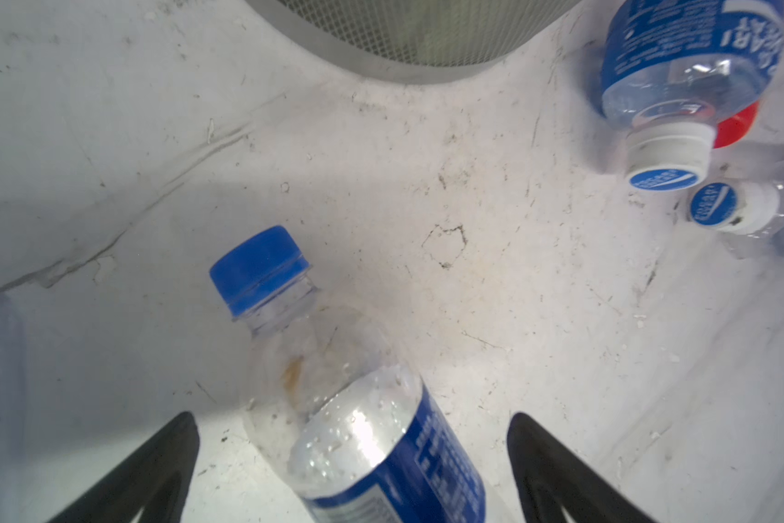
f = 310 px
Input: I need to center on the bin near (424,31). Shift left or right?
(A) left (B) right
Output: B
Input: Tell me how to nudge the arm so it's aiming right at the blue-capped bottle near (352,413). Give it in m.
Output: left 0.001 m / up 0.009 m
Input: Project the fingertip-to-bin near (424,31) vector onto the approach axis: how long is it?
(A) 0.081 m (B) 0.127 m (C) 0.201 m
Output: A
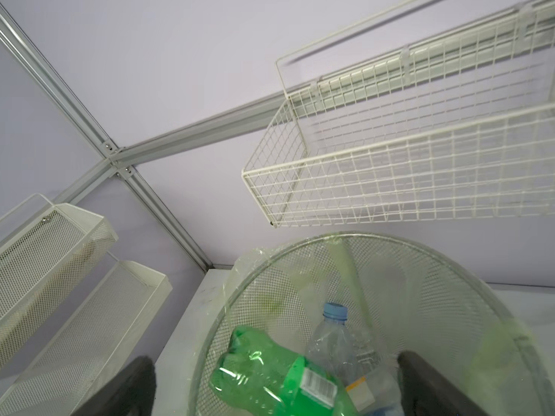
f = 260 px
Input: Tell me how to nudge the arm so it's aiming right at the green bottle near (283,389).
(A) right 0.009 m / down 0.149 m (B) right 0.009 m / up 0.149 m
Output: A
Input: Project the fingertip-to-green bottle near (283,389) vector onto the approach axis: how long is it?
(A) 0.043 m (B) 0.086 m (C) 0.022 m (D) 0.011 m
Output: B
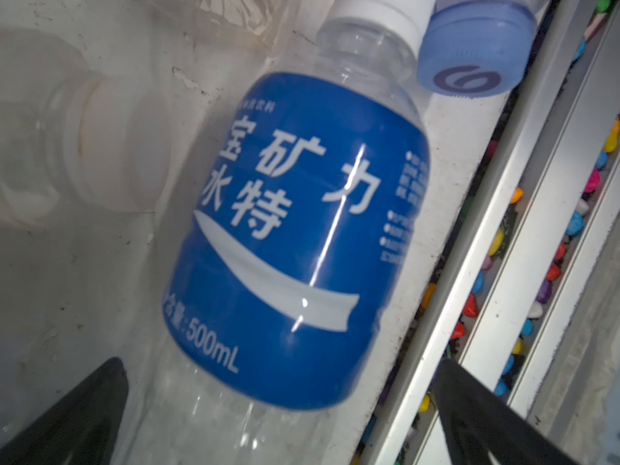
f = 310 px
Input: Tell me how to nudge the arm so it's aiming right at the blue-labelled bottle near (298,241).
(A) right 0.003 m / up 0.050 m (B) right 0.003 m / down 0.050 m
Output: A
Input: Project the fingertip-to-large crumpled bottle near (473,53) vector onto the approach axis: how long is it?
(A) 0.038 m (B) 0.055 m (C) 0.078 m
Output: A
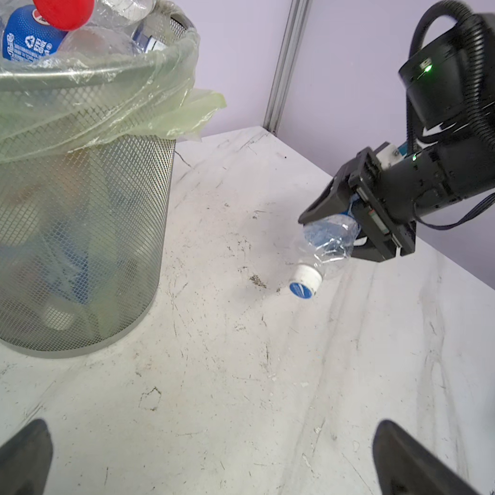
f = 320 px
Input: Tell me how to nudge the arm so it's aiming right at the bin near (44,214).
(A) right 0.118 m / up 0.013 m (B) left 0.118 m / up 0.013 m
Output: B
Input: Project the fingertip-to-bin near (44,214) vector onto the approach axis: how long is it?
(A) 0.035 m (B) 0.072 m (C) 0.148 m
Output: C
